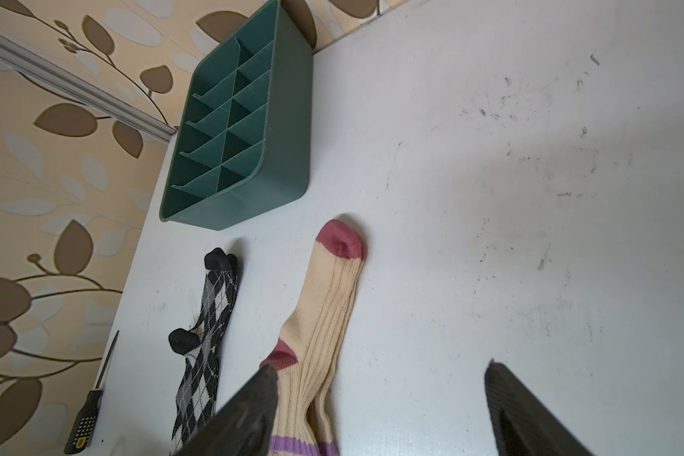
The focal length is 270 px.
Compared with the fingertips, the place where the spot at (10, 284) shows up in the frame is higher.
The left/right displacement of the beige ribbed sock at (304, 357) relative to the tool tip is 8.3 centimeters left.
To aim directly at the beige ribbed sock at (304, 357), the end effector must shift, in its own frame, down.
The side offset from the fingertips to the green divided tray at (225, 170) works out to 22.2 centimeters left.
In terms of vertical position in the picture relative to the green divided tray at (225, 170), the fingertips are further down.
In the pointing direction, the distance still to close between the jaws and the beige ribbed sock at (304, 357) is 14.4 centimeters.
